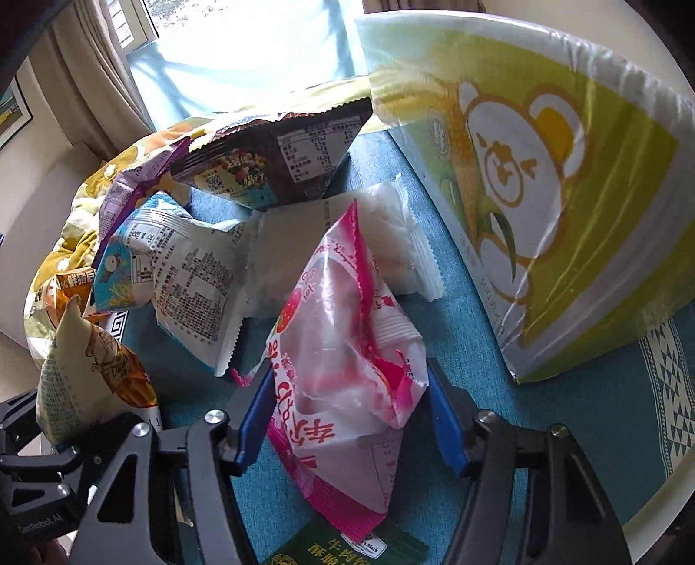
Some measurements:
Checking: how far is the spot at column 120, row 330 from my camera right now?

16.4 cm

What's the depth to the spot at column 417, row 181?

18.5 cm

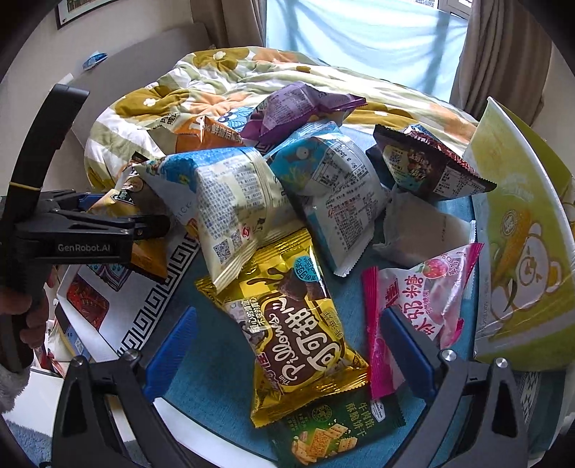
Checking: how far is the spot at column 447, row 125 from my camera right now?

60.2 cm

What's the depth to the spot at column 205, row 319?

15.5 cm

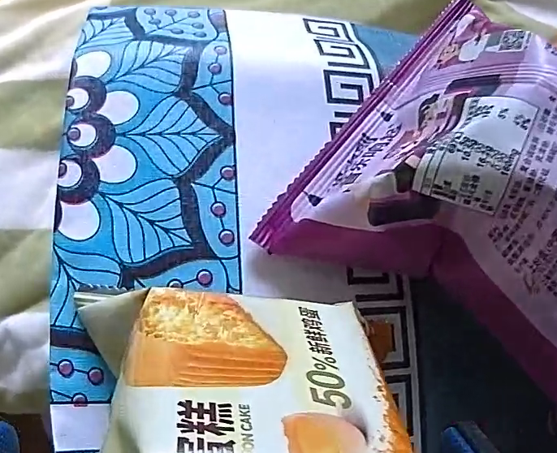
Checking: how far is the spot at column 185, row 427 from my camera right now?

8.6 cm

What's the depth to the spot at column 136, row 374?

9.9 cm

